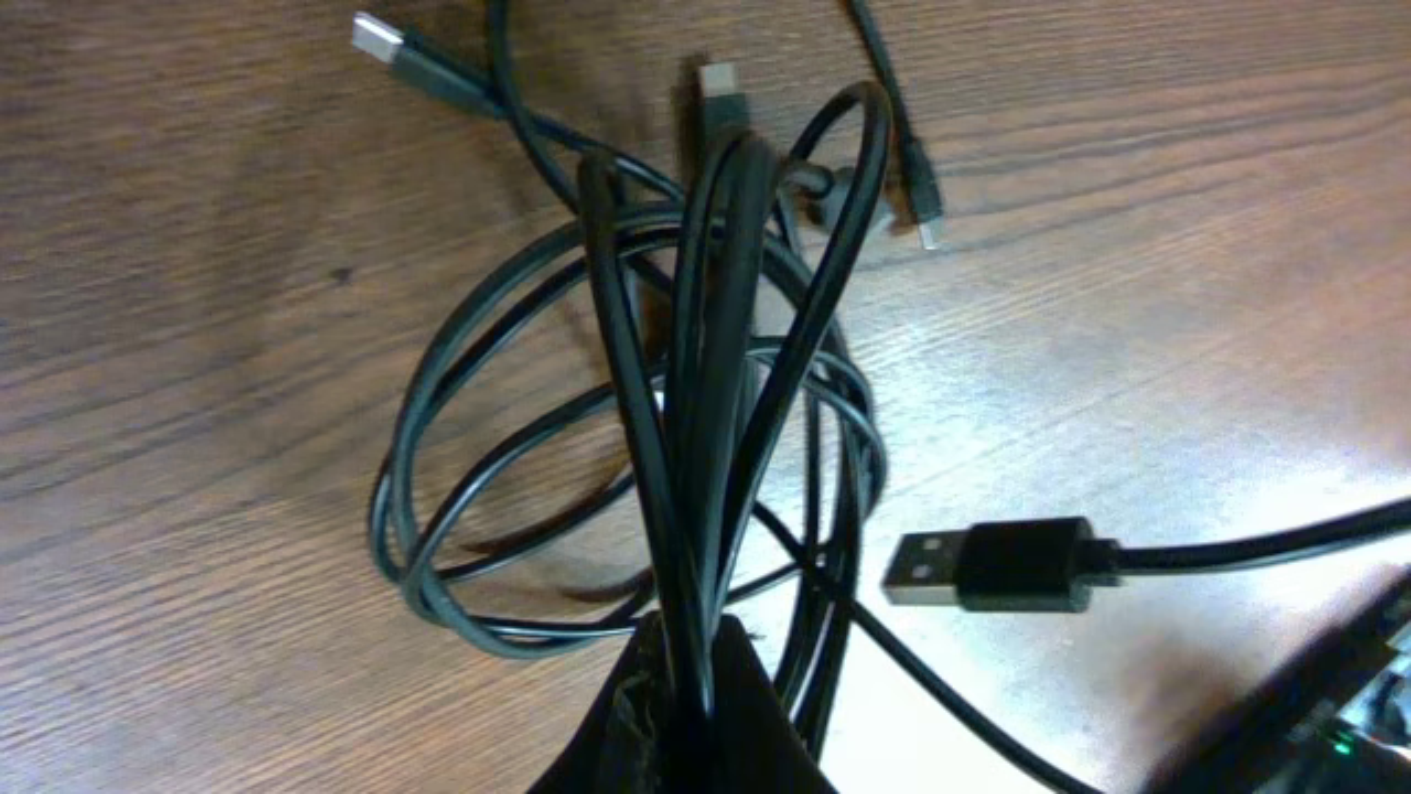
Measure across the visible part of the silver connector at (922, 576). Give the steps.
Real size ~ 1.1 cm
Edges: (920, 605), (927, 535)
Size in the image = sqrt((927 - 920)**2 + (605 - 535)**2) = 70 px
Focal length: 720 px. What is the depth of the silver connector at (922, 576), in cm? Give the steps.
Depth = focal length * real size / size in the image = 720 * 1.1 / 70 = 11.3 cm
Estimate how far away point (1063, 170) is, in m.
0.220
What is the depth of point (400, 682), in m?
0.160
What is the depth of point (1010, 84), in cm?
20.1
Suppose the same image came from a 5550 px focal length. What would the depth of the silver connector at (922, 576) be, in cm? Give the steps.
Depth = focal length * real size / size in the image = 5550 * 1.1 / 70 = 87.2 cm
